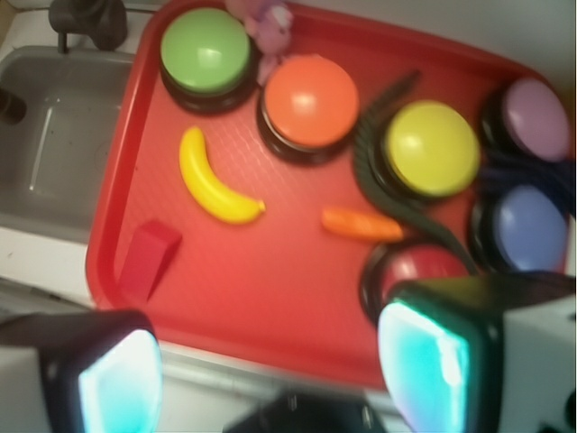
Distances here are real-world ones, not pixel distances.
I'm wondering how far the point at (350,319) is from the point at (396,16). Answer in a sentence.
Measured point to point, the point at (396,16) and the point at (350,319) are 25.9 centimeters apart.
Are the camera and the point at (288,296) separated by more than 20 centimeters?
yep
At what distance from the camera does the point at (350,319) appear? Answer in a sentence.
The picture puts the point at (350,319) at a depth of 24.1 centimeters.
the depth at the point at (53,234)? Answer in a sentence.
The point at (53,234) lies at roughly 25.0 centimeters from the camera.
Give me the depth of the point at (332,232). Answer in a sentence.
The picture puts the point at (332,232) at a depth of 24.6 centimeters.
Say how far the point at (202,67) is from the point at (332,232). Answer in a sentence.
As the crow flies, the point at (202,67) to the point at (332,232) is 16.5 centimeters.
Between the point at (360,161) and the point at (53,234), how far is it? Answer in a sentence.
Measured in 3D, the distance from the point at (53,234) to the point at (360,161) is 27.1 centimeters.
